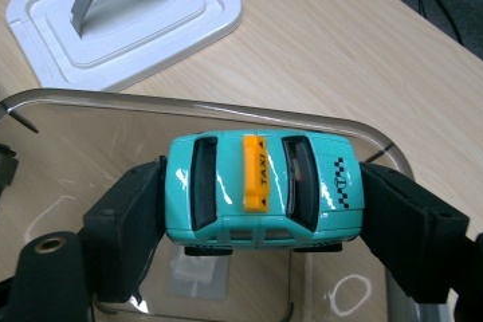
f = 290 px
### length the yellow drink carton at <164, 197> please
yellow drink carton not found

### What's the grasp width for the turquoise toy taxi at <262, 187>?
0.034 metres

